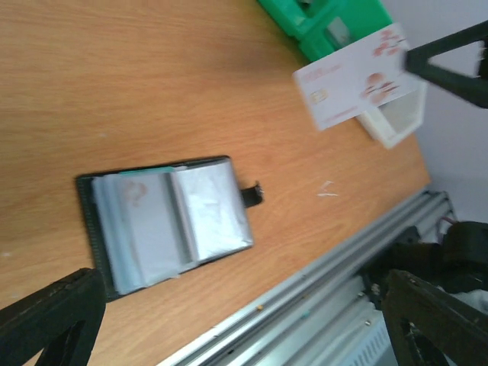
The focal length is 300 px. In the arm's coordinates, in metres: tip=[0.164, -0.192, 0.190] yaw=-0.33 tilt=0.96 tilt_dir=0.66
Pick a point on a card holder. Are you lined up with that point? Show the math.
Card holder: pixel (192, 224)
Going straight down, the gripper lands at: (101, 276)
Gap right in the image ~ 0.071 m
Gap up in the image ~ 0.049 m
Image right, in the arm's axes = (cos(yaw), sin(yaw)) = (cos(-0.33), sin(-0.33)) = (0.946, -0.324)
Image up, in the arm's axes = (-sin(yaw), cos(yaw)) = (0.324, 0.946)
Move = gap right * image right + gap up * image up = 0.071 * (0.946, -0.324) + 0.049 * (0.324, 0.946) = (0.083, 0.023) m
New position = tip + move = (0.164, -0.192) + (0.083, 0.023) = (0.247, -0.169) m
Length of the move = sqrt(0.083**2 + 0.023**2) = 0.086 m
Lined up (within 0.02 m)? 0.086 >= 0.02, so no
